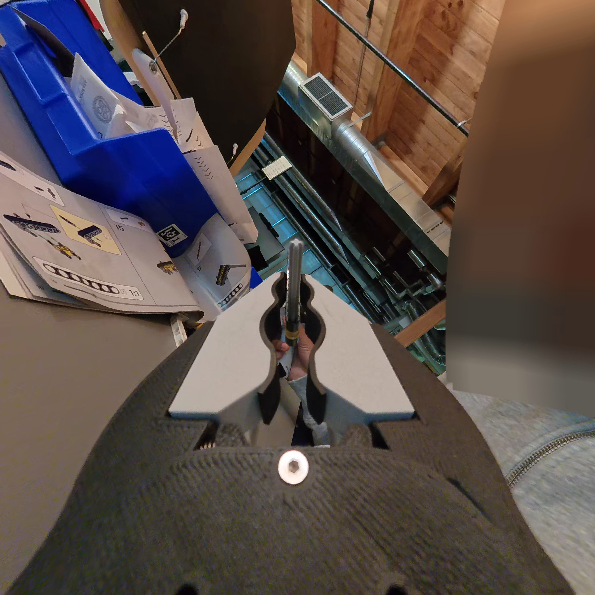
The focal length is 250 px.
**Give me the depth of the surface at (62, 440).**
9.2 centimeters.

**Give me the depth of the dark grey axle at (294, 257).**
13.9 centimeters.

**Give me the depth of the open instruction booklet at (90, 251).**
18.2 centimeters.

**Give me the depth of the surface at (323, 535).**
4.2 centimeters.

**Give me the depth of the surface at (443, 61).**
238.6 centimeters.

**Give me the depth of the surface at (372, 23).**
273.7 centimeters.

